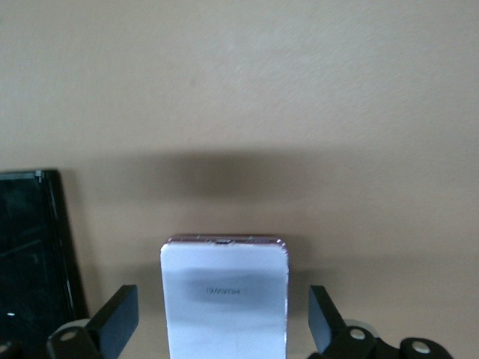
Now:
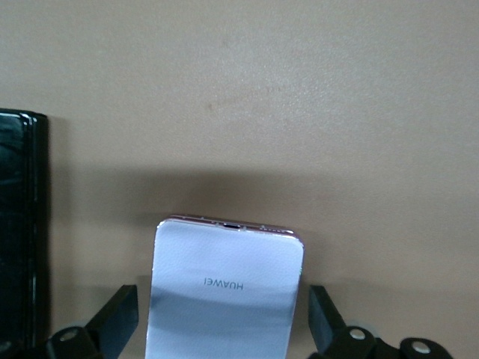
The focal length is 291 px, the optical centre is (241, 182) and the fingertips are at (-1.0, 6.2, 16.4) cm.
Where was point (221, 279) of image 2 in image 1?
[220, 288]
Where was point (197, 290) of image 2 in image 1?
[201, 298]
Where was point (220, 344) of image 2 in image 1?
[229, 339]
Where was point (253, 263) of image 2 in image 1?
[245, 271]
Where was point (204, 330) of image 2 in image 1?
[213, 329]
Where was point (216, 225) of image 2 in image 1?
[209, 243]
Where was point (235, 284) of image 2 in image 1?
[232, 290]
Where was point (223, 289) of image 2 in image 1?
[223, 295]
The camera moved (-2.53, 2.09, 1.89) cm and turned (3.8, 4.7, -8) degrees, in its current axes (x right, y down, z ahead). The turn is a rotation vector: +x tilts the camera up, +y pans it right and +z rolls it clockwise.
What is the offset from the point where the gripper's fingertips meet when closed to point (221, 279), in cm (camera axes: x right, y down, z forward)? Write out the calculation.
Match in image 1: (220, 288)
Lens distortion: small
Corrected for the turn = (220, 288) rotated by (-3.8, -4.7, 8) degrees = (178, 306)
Disparity in x = 178 - 221 = -43 px
Pixels from centre = 178 - 241 = -63 px
Depth = (focal length * move right - pixels from centre * move ahead) / disparity = (291 * (-2.53) - (-63) * 1.89) / (-43) = (-736.23 - (-119.07)) / (-43) = -617.16 / (-43) = 14.4 cm
Right of the camera = (x - centre x) * depth / focal length = (221 - 241) * 14.4 / 291 = -1.0 cm
Down from the camera = (y - centre y) * depth / focal length = (279 - 182) * 14.4 / 291 = 4.8 cm
Offset = (right, down, depth) - fingertips = (-1.0, 4.8, 14.4) - (-1.0, 6.2, 16.4) = (0.0, -1.4, -2.0) cm
If I closed now, would that point be between the fingertips? maybe
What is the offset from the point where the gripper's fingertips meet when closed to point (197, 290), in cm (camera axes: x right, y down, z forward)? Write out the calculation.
Match in image 1: (201, 298)
Lens distortion: small
Corrected for the turn = (201, 298) rotated by (-3.8, -4.7, 8) degrees = (157, 314)
Disparity in x = 157 - 197 = -40 px
Pixels from centre = 157 - 241 = -84 px
Depth = (focal length * move right - pixels from centre * move ahead) / disparity = (291 * (-2.53) - (-84) * 1.89) / (-40) = (-736.23 - (-158.76)) / (-40) = -577.47 / (-40) = 14.4 cm
Right of the camera = (x - centre x) * depth / focal length = (197 - 241) * 14.4 / 291 = -2.2 cm
Down from the camera = (y - centre y) * depth / focal length = (290 - 182) * 14.4 / 291 = 5.3 cm
Offset = (right, down, depth) - fingertips = (-2.2, 5.3, 14.4) - (-1.0, 6.2, 16.4) = (-1.2, -0.9, -2.0) cm
If I closed now, would that point be between the fingertips? maybe
